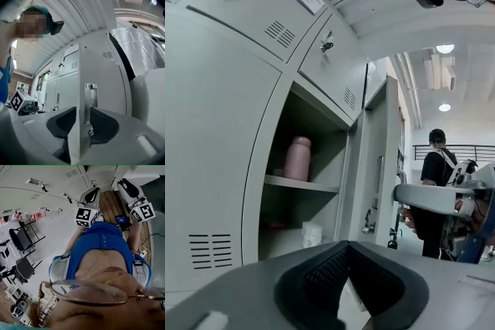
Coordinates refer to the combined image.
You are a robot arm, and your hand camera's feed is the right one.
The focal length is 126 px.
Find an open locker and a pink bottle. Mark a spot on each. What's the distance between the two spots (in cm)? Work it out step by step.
Open locker: at (300, 194), depth ≈ 57.5 cm
Pink bottle: at (297, 159), depth ≈ 35.1 cm
Gap in the image plane ≈ 14.9 cm
Depth gap = 57.5 - 35.1 = 22.4 cm
Straight-line distance = sqrt(gap in the image plane^2 + depth gap^2) = sqrt(14.9^2 + 22.4^2) = 26.9 cm
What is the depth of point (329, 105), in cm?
32.1
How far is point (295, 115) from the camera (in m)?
0.347
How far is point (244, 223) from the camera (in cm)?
17.0
